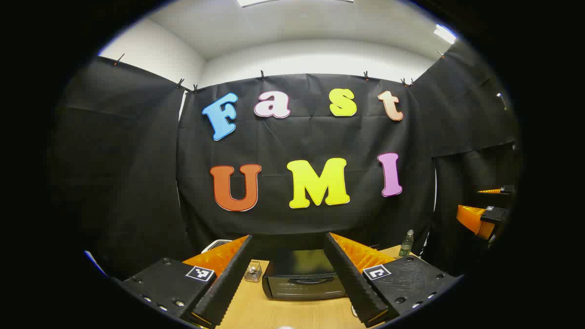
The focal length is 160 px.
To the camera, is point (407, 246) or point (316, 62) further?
point (316, 62)

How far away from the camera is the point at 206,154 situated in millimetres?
828

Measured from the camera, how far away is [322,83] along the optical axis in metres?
0.923

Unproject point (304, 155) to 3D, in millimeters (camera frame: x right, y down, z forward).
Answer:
(63, -55, 834)

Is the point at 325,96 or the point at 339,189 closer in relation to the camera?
the point at 339,189

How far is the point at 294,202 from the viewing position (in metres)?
0.771

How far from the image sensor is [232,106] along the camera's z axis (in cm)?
89.1

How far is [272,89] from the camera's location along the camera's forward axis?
3.040 ft

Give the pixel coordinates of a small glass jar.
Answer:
(253, 271)

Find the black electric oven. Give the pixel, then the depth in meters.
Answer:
(302, 280), 0.326 meters

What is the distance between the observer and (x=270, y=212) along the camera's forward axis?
760mm

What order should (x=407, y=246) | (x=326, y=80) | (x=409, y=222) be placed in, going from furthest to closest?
(x=326, y=80)
(x=409, y=222)
(x=407, y=246)

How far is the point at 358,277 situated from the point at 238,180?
80.2 centimetres

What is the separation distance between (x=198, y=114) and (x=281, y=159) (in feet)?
2.208

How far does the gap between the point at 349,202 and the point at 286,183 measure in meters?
0.354

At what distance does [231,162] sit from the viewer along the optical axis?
0.821m

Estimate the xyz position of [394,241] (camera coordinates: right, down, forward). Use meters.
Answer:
(0.654, 0.546, 0.716)

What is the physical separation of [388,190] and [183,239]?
4.123 ft

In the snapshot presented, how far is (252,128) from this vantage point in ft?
2.834
